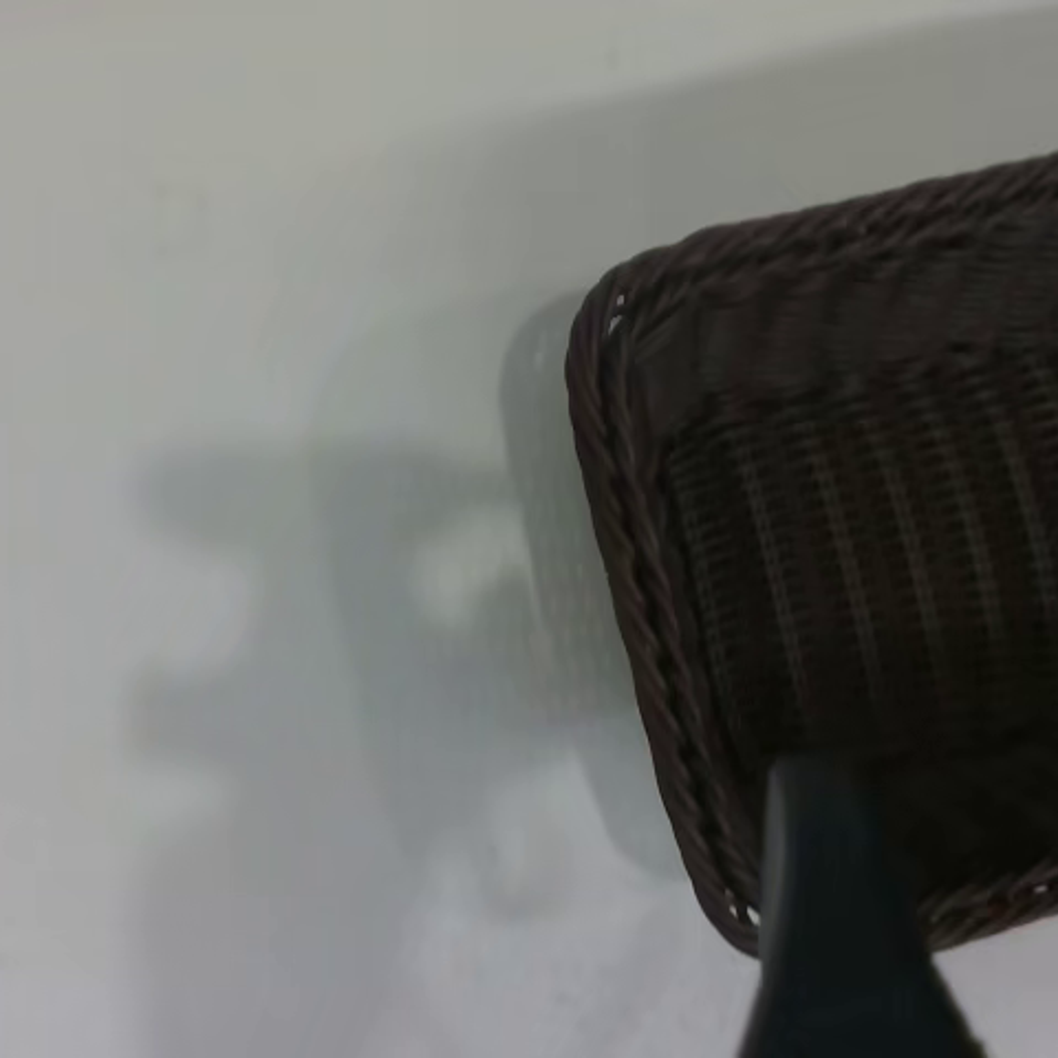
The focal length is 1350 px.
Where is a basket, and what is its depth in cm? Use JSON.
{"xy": [929, 505], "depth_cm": 44.9}
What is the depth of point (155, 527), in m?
0.436
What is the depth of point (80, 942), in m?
0.432
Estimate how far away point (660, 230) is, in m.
0.457
